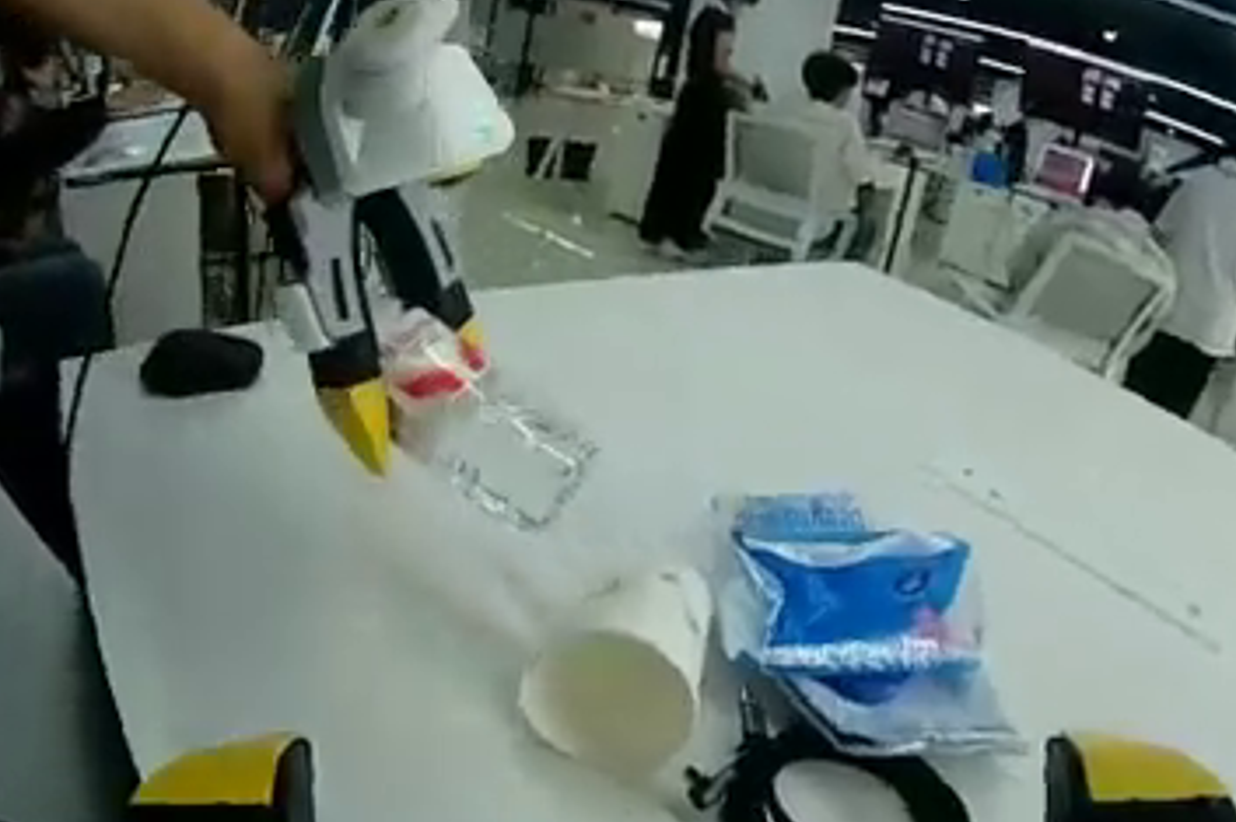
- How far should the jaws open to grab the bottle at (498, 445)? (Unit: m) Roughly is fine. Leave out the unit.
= 0.05
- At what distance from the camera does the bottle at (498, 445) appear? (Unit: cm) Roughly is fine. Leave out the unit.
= 31
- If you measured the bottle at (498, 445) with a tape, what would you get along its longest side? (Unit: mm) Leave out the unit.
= 100
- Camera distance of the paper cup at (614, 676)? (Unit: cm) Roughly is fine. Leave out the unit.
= 26
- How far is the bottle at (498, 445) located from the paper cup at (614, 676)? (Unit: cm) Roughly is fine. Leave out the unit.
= 11
